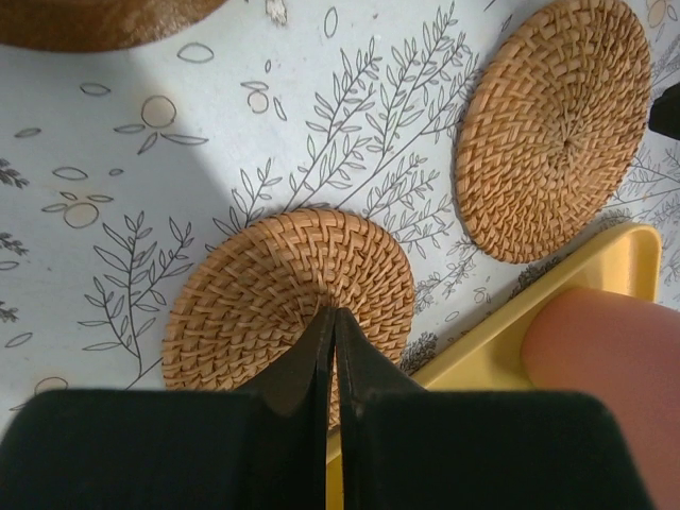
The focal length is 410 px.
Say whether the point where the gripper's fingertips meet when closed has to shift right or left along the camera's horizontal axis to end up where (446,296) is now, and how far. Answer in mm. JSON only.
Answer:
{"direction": "right", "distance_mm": 50}

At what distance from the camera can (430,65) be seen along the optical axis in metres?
0.134

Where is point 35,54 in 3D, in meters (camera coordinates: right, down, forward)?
(-0.068, -0.046, 0.091)

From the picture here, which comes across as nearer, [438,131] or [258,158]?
[258,158]

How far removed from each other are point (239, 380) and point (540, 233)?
143 millimetres

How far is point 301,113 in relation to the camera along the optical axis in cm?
12.2

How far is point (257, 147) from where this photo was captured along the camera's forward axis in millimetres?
121

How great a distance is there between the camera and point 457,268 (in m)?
0.181

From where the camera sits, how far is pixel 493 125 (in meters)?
0.149

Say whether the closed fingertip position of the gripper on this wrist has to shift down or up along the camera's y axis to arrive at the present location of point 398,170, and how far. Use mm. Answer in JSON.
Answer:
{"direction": "up", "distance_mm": 50}

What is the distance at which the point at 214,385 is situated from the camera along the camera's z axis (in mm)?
141

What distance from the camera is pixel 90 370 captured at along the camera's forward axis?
12.6cm

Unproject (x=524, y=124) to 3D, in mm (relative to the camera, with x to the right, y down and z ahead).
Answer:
(69, -52, 156)

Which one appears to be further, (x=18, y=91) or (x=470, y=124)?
(x=470, y=124)

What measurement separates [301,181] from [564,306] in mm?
158

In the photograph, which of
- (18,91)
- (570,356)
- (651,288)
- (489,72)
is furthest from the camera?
(651,288)

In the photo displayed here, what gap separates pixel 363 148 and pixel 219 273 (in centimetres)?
6.1

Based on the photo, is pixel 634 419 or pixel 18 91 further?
pixel 634 419

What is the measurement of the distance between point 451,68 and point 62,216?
12.6 centimetres

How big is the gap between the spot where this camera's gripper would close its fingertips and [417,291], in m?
0.044

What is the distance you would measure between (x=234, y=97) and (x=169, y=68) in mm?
17

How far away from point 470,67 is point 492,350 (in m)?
0.139

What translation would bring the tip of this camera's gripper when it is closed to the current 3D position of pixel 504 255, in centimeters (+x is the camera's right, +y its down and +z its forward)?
(7.5, -2.1, 3.2)

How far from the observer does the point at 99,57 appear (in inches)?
3.77

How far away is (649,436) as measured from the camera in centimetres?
16.1

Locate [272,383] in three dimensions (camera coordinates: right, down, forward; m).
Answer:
(-0.013, 0.023, 0.078)

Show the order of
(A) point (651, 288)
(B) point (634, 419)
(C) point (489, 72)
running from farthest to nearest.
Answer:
1. (A) point (651, 288)
2. (B) point (634, 419)
3. (C) point (489, 72)
